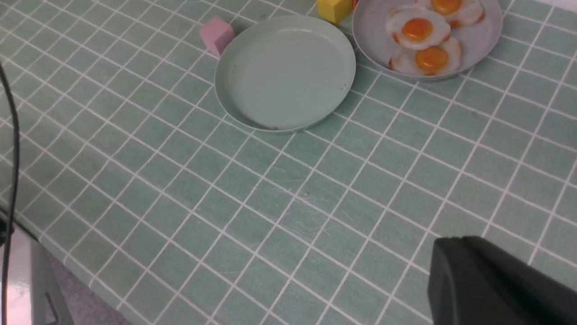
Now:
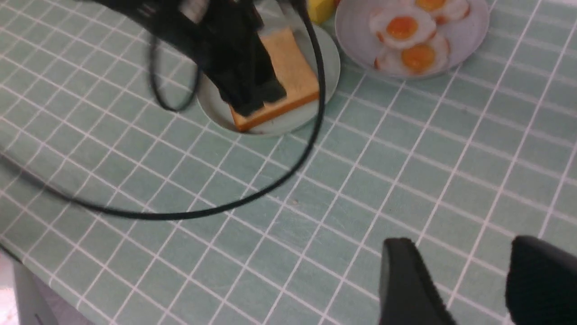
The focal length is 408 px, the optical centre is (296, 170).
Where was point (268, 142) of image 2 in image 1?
[283, 137]
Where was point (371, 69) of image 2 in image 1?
[385, 69]
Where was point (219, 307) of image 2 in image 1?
[228, 291]
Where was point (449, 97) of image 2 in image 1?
[460, 100]
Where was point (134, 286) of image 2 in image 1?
[146, 267]
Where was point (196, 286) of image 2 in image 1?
[207, 270]
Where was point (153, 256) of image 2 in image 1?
[167, 240]
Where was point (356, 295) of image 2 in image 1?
[361, 285]
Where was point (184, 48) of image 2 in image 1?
moved
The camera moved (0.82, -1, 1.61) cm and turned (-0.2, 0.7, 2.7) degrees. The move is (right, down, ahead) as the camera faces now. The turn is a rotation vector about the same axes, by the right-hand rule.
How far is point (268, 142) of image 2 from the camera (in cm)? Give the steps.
Same point in image 1: (283, 137)
Lens distortion: small
Without the rotation = (283, 137) rotated by (0.2, -0.7, -2.7) degrees = (276, 136)
Shift in x = 276 - 268 = 8 px, too small to triangulate
Depth by eye: about 49.9 cm
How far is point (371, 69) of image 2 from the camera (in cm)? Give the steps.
Same point in image 1: (385, 69)
Lens distortion: small
Without the rotation = (385, 69) rotated by (0.2, -0.7, -2.7) degrees = (375, 64)
Shift in y = 64 - 69 = -5 px, too small to triangulate
Depth by eye: about 49.9 cm
